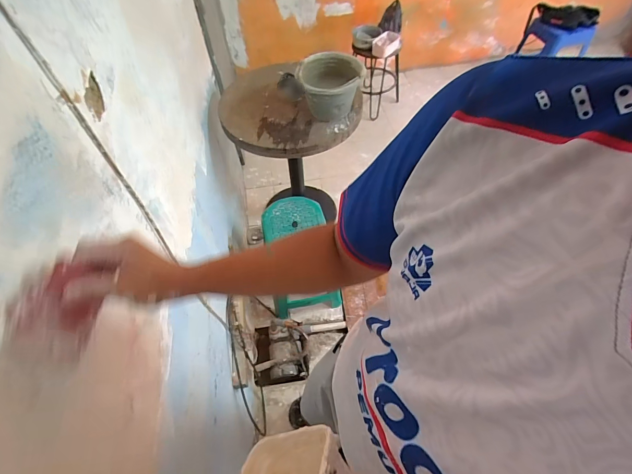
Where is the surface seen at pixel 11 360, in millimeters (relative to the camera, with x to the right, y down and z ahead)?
(-286, 116, 301)

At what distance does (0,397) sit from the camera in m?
0.289

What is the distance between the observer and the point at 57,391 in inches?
13.96

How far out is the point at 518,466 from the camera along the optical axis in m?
0.203

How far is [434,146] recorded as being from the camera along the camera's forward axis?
0.242m

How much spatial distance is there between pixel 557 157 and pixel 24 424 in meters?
0.491

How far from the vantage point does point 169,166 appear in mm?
827

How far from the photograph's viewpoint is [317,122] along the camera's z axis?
50.32 inches

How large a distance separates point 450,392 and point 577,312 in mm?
110

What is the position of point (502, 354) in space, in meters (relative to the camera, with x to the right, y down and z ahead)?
(0.112, 0.071, 0.201)

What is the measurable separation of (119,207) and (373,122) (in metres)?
2.297

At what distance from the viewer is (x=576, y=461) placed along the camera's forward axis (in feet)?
0.572

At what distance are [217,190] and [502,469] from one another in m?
1.256

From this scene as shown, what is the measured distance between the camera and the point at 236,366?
1102 millimetres

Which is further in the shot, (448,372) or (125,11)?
(125,11)

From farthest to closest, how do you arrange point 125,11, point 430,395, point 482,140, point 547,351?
point 125,11 → point 430,395 → point 482,140 → point 547,351

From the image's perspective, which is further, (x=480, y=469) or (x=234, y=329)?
(x=234, y=329)

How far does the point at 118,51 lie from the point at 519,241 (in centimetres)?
74.8

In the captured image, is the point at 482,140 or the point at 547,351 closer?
the point at 547,351

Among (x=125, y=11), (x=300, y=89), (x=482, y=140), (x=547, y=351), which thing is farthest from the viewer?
(x=300, y=89)

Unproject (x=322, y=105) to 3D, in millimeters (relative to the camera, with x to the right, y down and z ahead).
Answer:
(21, -481, 1203)

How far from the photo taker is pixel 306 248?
465 mm

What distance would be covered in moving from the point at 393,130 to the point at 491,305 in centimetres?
261.5
